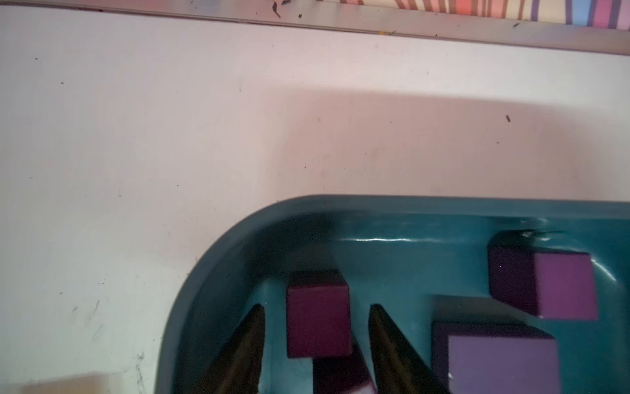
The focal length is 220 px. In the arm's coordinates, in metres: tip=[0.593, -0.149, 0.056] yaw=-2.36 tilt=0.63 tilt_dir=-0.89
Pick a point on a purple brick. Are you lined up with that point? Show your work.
Purple brick: pixel (318, 292)
Going straight down, the gripper lands at: (315, 312)
Offset right in the picture ≈ 0.001 m
Offset up in the picture ≈ 0.008 m
Picture right, in the arm's axes = (cos(yaw), sin(yaw)) = (cos(-2.36), sin(-2.36)) = (-0.710, -0.704)
Picture up, in the arm's axes = (-sin(yaw), cos(yaw)) = (0.704, -0.710)
Move = offset right × picture right + offset up × picture up = 0.001 × (-0.710, -0.704) + 0.008 × (0.704, -0.710) = (0.005, -0.006) m
Goal = tip + move = (0.593, -0.149) + (0.005, -0.006) = (0.598, -0.155) m
Distance to move = √(0.005² + (-0.006)²) = 0.008 m
Lined up (within 0.02 m)? 0.008 < 0.02, so yes
